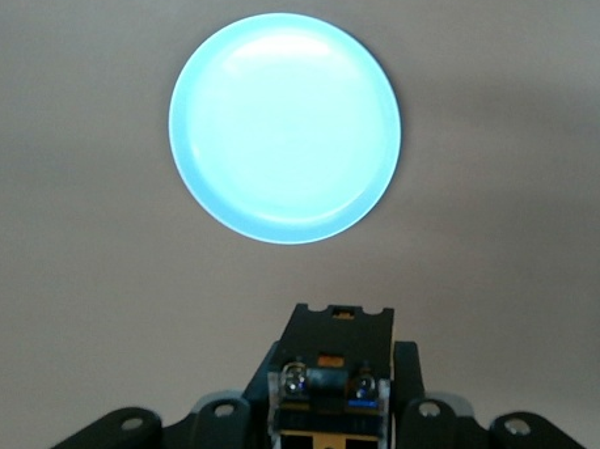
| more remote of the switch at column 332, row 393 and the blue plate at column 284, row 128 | blue plate |
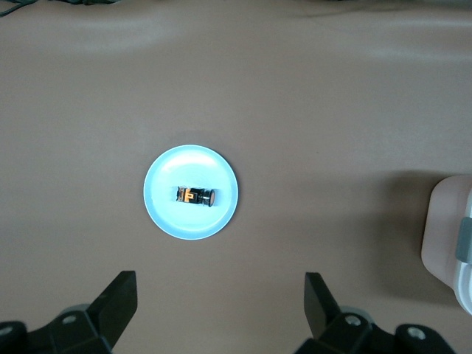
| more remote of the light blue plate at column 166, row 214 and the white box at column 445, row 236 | light blue plate |
